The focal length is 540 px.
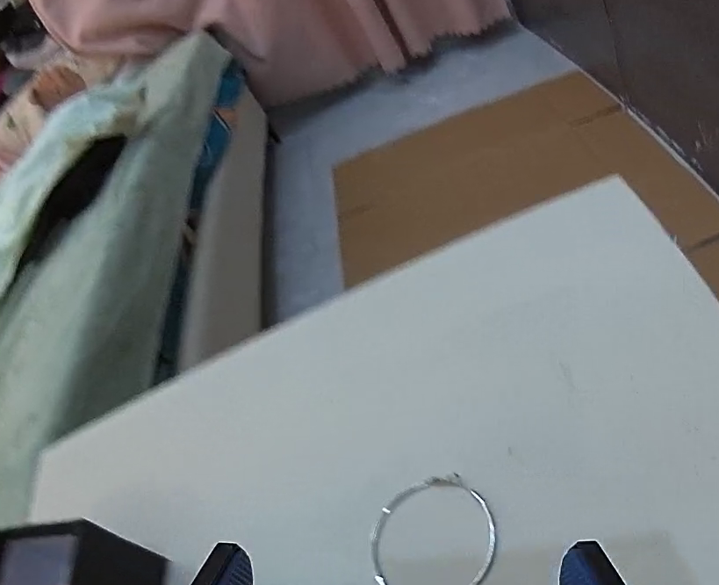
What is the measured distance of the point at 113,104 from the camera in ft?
2.59

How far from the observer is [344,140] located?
1468 millimetres

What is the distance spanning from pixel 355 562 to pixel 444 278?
146 millimetres

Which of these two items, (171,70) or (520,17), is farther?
(520,17)

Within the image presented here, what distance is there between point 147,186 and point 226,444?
58.4cm

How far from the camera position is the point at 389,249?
1.06 m

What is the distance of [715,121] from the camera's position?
0.69m

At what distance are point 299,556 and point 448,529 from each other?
6.8cm

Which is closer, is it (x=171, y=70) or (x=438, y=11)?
(x=171, y=70)

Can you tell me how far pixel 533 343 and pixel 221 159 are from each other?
0.97 meters

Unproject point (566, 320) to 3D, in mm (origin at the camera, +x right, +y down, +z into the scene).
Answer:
(89, 10, 222)

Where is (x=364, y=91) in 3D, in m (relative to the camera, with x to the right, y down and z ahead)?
(0.007, -0.645, 1.648)

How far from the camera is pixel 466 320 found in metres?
0.25

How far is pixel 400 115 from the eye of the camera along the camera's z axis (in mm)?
1432

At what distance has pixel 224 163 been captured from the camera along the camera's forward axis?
3.549 feet

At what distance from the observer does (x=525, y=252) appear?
0.26 m

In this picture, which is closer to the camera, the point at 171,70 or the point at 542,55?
the point at 171,70

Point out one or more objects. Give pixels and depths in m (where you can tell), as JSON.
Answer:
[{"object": "box", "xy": [123, 573], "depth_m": 0.210}, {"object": "hoop", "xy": [433, 542]}]
